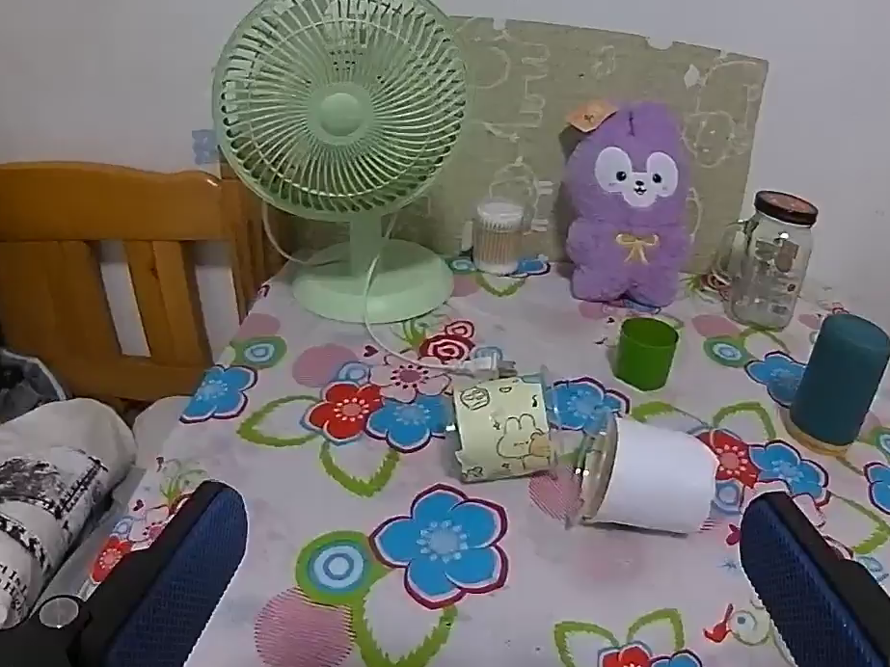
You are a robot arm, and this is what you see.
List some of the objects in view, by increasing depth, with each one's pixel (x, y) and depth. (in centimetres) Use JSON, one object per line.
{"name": "white cylindrical container", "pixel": [637, 474], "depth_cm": 33.0}
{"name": "cotton swab container", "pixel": [500, 427], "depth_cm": 36.8}
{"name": "green cup", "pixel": [644, 354], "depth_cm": 48.4}
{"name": "glass jar", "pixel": [767, 280], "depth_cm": 58.3}
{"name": "purple plush toy", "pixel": [626, 181], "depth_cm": 59.7}
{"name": "cotton swab container", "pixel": [498, 225], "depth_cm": 65.3}

